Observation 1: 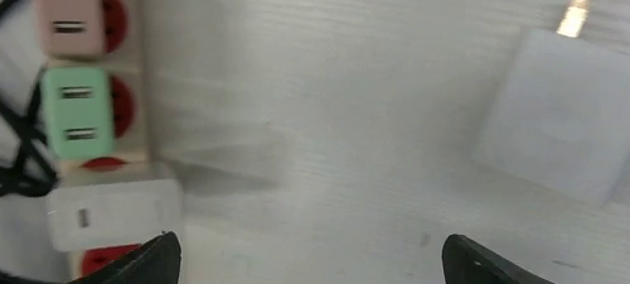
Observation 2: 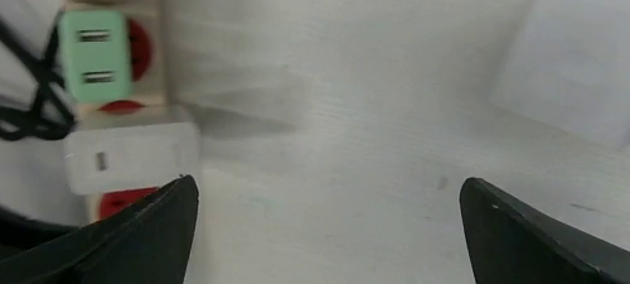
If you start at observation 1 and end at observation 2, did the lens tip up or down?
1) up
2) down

2

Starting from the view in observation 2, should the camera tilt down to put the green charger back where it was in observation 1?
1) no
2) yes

1

